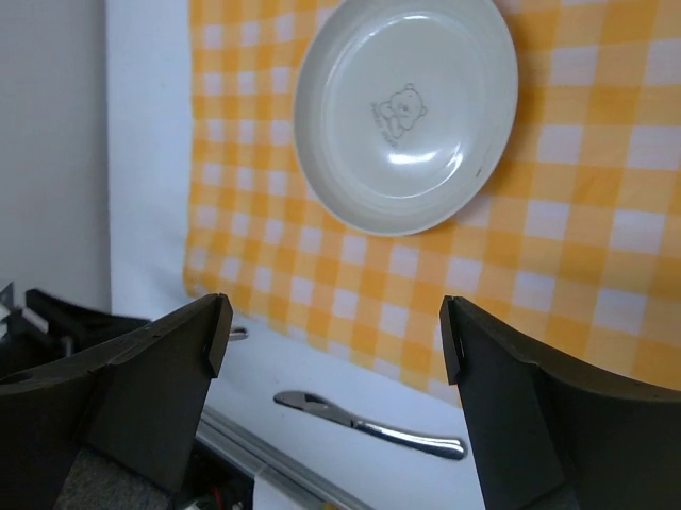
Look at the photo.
Prompt: Pick the nearer of the yellow-and-white checked cloth located at 596,244 and the round white plate located at 404,112.
Response: yellow-and-white checked cloth

Prompt: In terms of depth, which comes first from the camera: the surface at 629,57 or the knife located at 372,425?
Response: surface at 629,57

Prompt: Depth to the surface at 401,480, please. Give it in centimeters.
Response: 38.2

Prompt: distance from camera to the surface at 162,380? Give it in centimeters.
Response: 10.4

Prompt: Depth to the surface at 85,68, please. Give it in centimeters.
Response: 62.6

Prompt: For this image, determine the depth of the surface at 352,407. Give it in centimeters.
Response: 40.7

Prompt: which is nearer, the surface at 553,120 or the surface at 410,469
Response: surface at 553,120

Prompt: If you stretched a string from the round white plate located at 404,112 straight to the surface at 162,380, how long would it be? Give it in centimeters.
Response: 28.8

